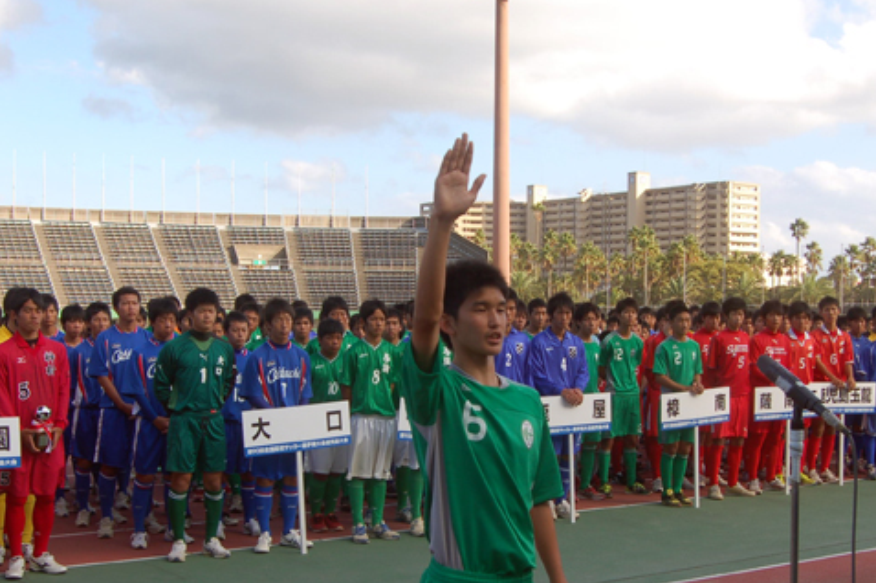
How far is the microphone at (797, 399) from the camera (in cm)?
328.1
